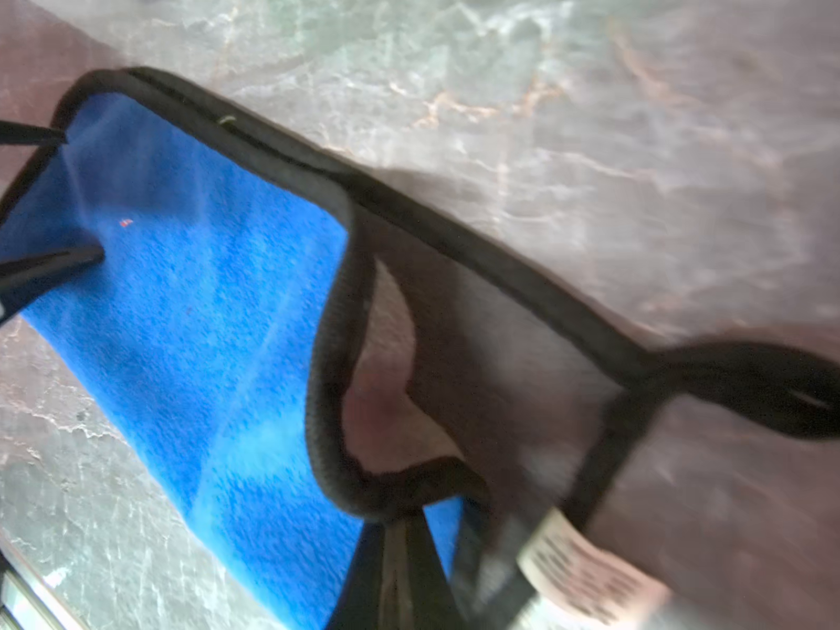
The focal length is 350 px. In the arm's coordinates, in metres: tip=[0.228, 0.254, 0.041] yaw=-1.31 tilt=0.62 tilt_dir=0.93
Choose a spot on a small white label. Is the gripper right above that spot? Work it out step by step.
Small white label: pixel (601, 594)
Spot straight below the gripper: (429, 466)
Offset right in the image: about 0.052 m
Offset up in the image: about -0.025 m
Image right, in the arm's axes = (cos(yaw), sin(yaw)) = (cos(-1.31), sin(-1.31)) = (0.258, -0.966)
Image up, in the arm's axes = (-sin(yaw), cos(yaw)) = (0.966, 0.258)
Move = offset right * image right + offset up * image up = 0.052 * (0.258, -0.966) + (-0.025) * (0.966, 0.258) = (-0.011, -0.057) m
Target = tip + move = (0.228, 0.254) + (-0.011, -0.057) = (0.217, 0.197) m
Distance to move = sqrt((-0.011)^2 + (-0.057)^2) = 0.058 m
Lined up (within 0.02 m)? 0.058 >= 0.02, so no
